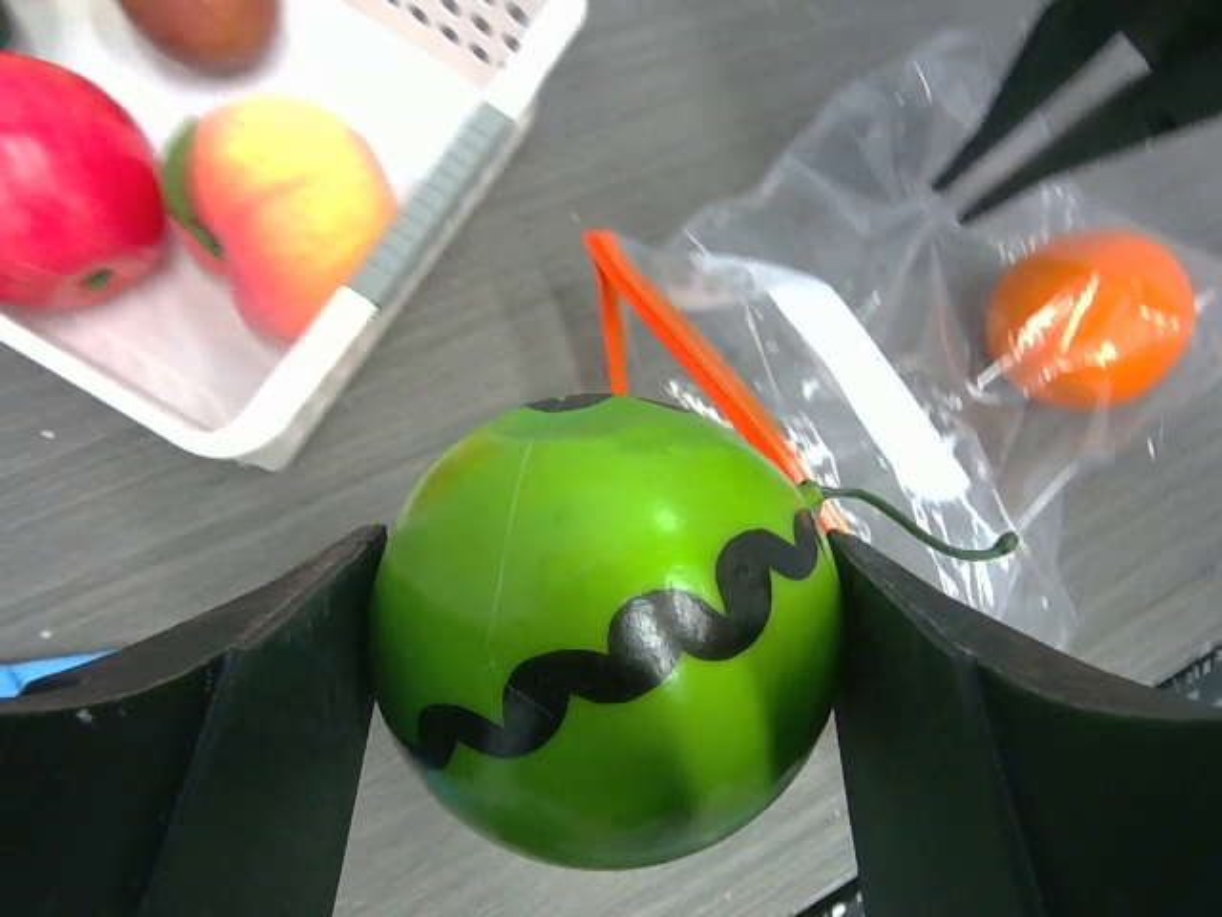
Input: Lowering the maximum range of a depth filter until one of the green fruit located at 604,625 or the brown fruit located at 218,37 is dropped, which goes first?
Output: the brown fruit
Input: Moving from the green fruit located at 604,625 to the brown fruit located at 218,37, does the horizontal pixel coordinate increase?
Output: no
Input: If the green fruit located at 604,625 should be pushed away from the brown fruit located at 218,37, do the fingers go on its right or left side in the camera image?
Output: left
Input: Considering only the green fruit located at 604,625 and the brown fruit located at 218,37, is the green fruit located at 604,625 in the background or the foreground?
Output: the foreground
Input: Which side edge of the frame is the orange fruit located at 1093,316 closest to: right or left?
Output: right
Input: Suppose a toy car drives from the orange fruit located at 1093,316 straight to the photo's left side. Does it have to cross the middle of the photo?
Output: yes
